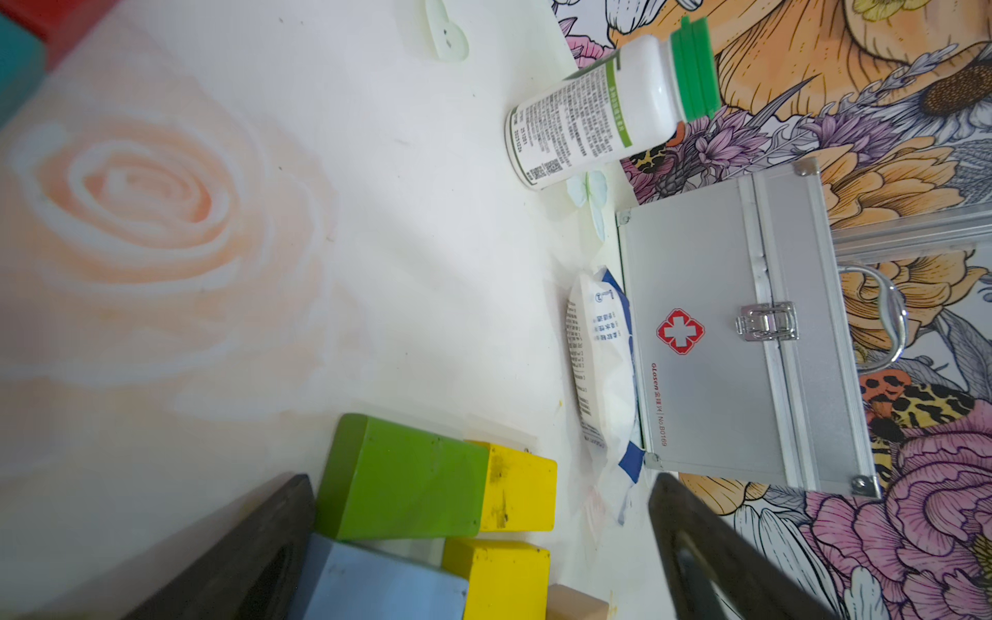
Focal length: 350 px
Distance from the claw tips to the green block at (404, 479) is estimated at 28 millimetres.
